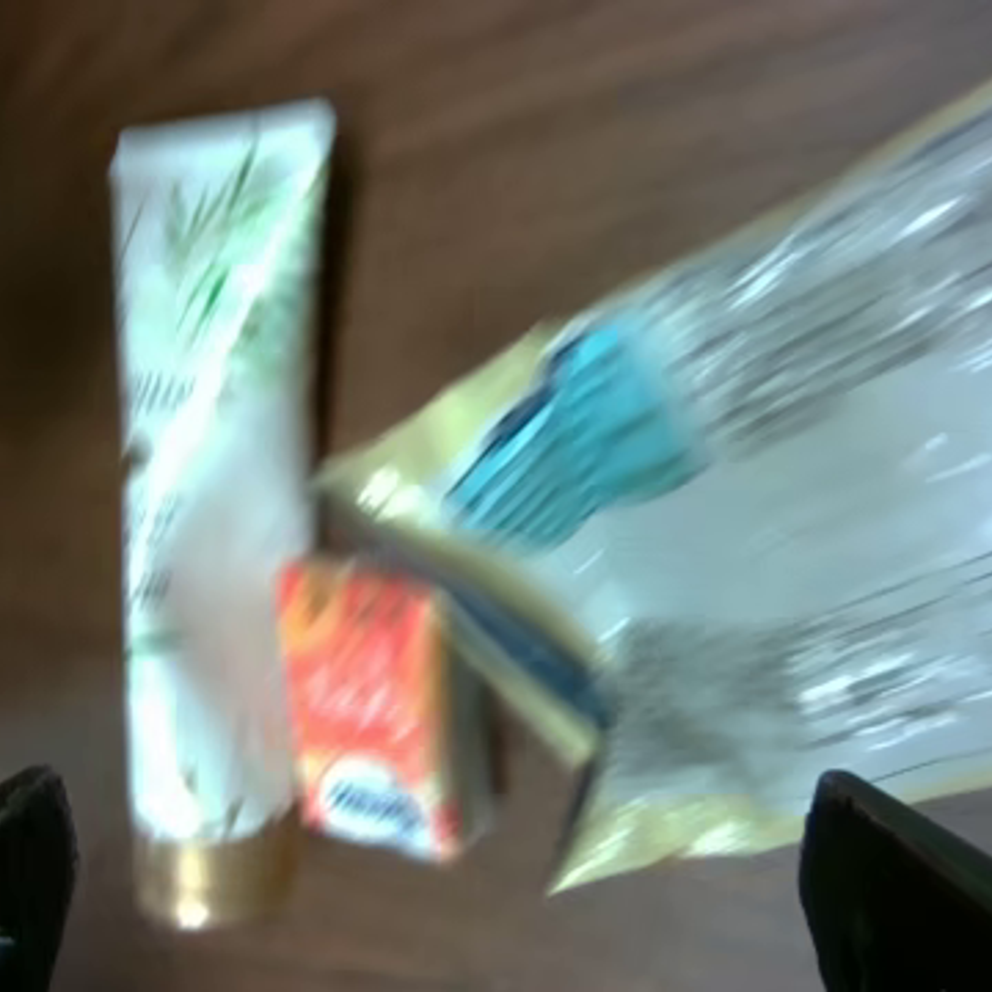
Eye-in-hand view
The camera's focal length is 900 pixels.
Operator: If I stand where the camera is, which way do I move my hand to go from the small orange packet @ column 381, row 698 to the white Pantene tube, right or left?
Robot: left
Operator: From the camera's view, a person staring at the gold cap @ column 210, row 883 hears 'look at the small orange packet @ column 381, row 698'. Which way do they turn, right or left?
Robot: right
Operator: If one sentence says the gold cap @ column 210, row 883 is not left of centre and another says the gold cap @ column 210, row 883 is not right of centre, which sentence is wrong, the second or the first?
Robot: the first
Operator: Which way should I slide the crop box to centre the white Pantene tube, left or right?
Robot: left
